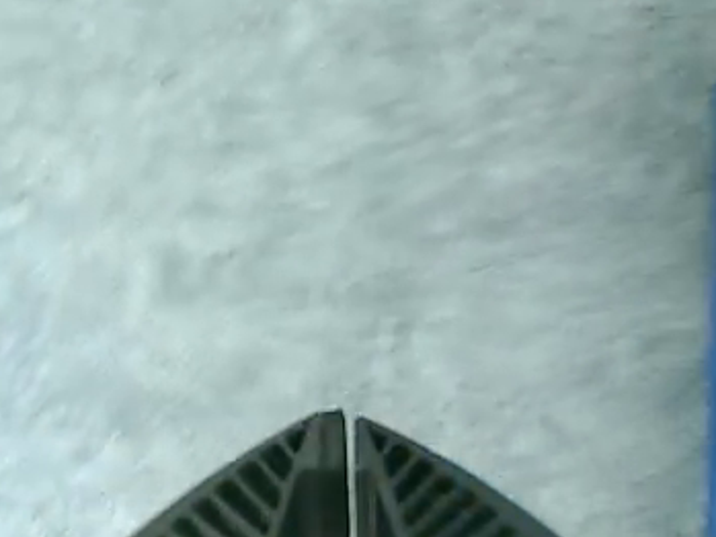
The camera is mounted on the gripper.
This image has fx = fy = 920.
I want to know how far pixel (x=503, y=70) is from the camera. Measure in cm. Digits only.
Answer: 28.4
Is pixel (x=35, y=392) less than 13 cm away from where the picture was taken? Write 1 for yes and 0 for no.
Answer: 0
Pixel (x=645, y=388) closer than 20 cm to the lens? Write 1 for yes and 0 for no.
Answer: 0
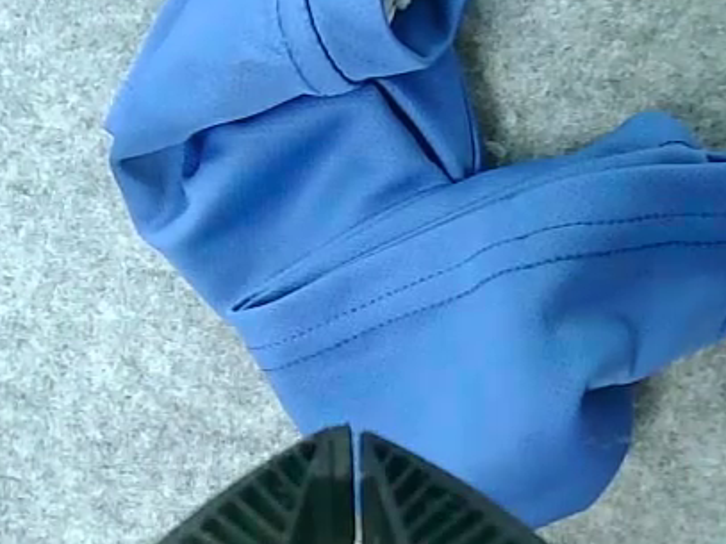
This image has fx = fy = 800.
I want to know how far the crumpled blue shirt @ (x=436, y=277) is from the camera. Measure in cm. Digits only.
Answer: 19.1
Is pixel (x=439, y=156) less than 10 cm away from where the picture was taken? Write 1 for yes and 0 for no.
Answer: 0
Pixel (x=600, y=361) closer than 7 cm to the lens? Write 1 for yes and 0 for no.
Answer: 0
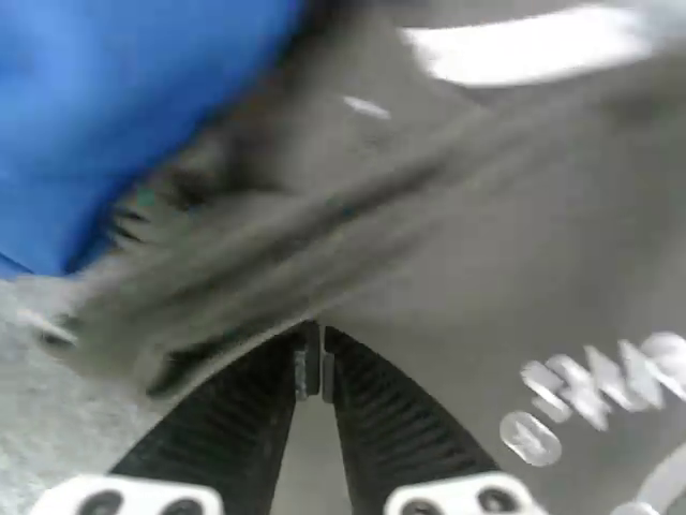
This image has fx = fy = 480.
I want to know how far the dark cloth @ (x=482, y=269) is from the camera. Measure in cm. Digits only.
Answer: 13.6
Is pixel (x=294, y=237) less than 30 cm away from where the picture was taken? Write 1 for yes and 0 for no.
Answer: 1
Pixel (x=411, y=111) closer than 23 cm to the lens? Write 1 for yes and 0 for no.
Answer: 1
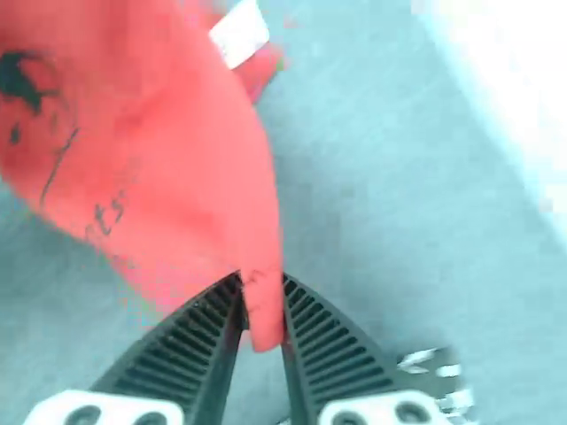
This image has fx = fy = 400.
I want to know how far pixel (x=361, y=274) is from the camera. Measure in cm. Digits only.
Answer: 36.8
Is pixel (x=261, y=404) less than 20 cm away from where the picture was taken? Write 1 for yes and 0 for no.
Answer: 0
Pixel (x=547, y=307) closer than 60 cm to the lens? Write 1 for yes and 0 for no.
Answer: 1
